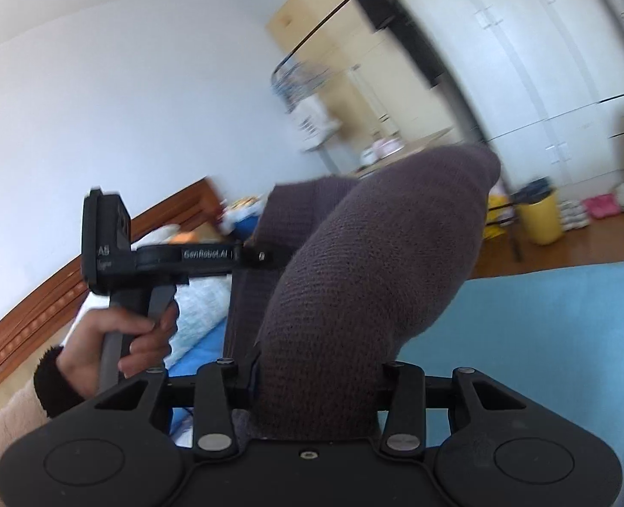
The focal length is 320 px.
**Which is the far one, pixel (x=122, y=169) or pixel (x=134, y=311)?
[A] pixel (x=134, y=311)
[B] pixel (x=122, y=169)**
[B] pixel (x=122, y=169)

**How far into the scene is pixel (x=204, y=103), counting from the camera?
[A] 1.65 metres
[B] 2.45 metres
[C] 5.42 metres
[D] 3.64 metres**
[A] 1.65 metres

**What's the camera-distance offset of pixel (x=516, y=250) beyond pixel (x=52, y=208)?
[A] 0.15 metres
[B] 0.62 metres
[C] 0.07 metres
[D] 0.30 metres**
[D] 0.30 metres

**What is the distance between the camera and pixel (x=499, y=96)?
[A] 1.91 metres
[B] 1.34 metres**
[B] 1.34 metres

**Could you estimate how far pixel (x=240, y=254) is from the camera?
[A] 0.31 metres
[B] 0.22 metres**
[B] 0.22 metres

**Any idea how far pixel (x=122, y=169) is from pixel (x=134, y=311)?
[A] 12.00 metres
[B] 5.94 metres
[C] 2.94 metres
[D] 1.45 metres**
[D] 1.45 metres

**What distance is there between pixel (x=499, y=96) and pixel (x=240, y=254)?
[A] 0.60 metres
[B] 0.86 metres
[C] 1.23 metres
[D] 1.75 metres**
[D] 1.75 metres

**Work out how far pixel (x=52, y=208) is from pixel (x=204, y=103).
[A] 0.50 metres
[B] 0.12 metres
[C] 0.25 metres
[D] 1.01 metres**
[D] 1.01 metres

